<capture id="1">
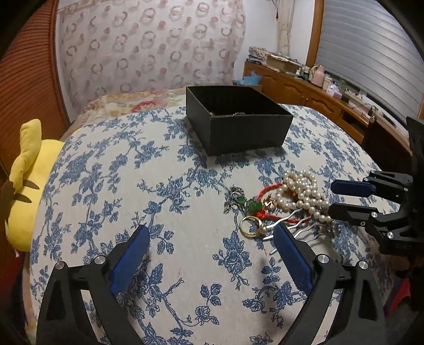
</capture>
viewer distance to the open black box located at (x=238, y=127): 18.8cm.
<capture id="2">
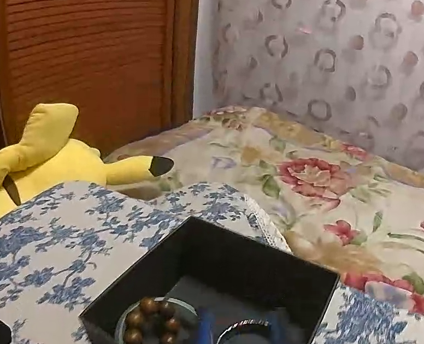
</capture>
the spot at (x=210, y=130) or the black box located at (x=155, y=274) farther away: The spot at (x=210, y=130).
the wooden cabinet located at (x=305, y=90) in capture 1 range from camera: 119.7cm.
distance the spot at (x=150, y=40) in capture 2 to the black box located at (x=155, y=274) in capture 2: 112.9cm.
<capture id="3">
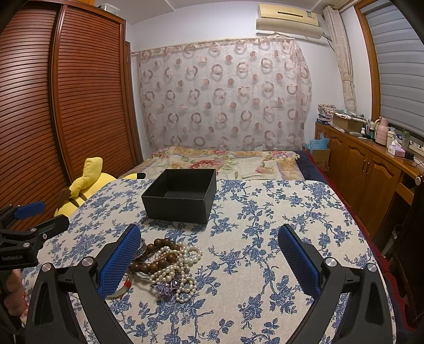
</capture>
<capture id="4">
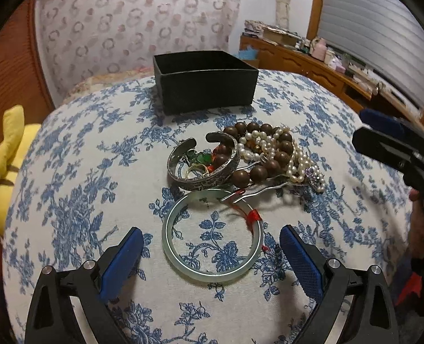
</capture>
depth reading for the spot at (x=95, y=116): 21.2cm.
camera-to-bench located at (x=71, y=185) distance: 13.5cm.
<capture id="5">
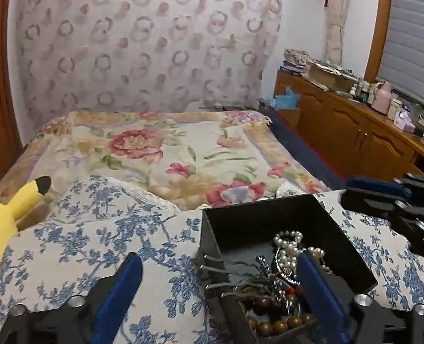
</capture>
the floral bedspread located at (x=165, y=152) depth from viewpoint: 95.6cm.
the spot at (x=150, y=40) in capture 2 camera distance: 119.6cm.
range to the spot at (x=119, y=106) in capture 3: 117.4cm.
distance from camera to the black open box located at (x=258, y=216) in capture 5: 22.8cm.
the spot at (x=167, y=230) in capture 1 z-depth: 13.8cm.
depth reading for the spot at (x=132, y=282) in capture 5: 9.3cm.
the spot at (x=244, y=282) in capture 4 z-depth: 9.8cm.
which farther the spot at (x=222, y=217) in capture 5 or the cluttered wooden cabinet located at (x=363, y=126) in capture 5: The cluttered wooden cabinet located at (x=363, y=126) in capture 5.
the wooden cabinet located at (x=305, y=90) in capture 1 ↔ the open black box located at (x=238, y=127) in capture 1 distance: 154.4cm.
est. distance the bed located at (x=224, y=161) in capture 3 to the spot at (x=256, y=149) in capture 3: 101.8cm.
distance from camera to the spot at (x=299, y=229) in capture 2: 80.0cm.
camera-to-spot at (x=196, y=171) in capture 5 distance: 86.2cm.
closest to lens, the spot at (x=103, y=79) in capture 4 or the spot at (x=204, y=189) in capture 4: The spot at (x=204, y=189) in capture 4.
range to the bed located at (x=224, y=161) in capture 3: 137.6cm.
